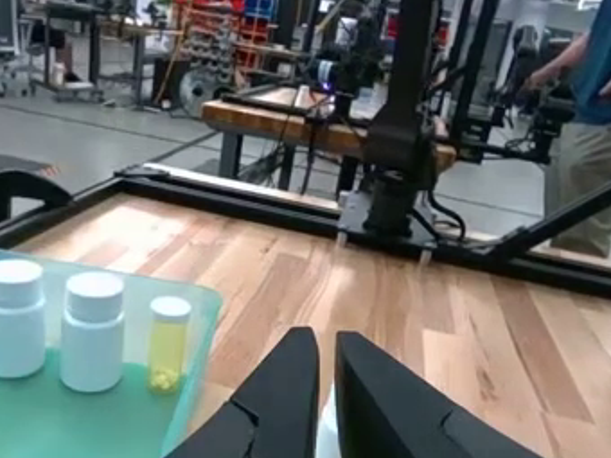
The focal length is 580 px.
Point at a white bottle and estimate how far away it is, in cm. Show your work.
Position in the image: (11, 302)
Endpoints: (12, 261), (12, 378)
Size in the image = 378 − 261 = 117 px
Real size ≈ 7.8 cm
Depth = focal length × real size / size in the image = 580 × 7.8 / 117 = 38.7 cm
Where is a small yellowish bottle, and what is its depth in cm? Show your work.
Position in the image: (171, 309)
Endpoints: (165, 394), (172, 297)
Size in the image = √((172 − 165)² + (394 − 297)²) = 97 px
Real size ≈ 6.9 cm
Depth = focal length × real size / size in the image = 580 × 6.9 / 97 = 41.3 cm
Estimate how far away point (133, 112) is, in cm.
554.9
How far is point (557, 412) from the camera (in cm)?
46.3
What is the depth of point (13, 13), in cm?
508.3
